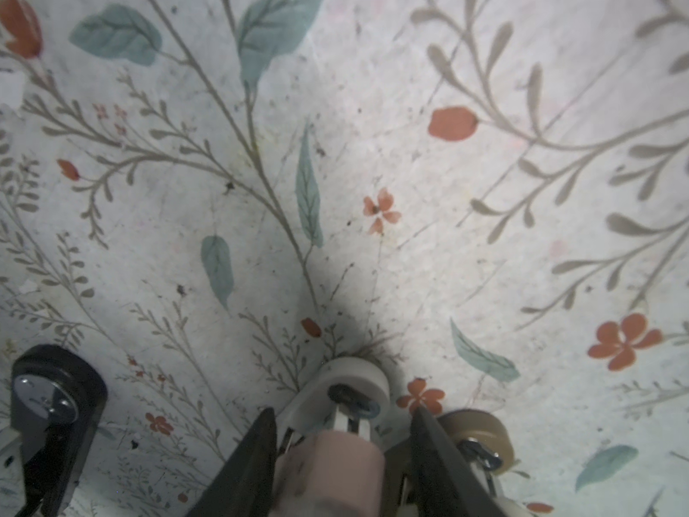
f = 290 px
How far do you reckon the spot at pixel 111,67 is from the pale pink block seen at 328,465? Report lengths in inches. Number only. 4.3
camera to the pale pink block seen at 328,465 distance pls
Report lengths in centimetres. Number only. 7.2
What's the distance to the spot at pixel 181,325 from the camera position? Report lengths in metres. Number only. 0.108
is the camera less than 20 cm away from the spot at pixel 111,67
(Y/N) Y.
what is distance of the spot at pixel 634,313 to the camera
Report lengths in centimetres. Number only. 8.2
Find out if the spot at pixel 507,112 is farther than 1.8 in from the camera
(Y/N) Y.
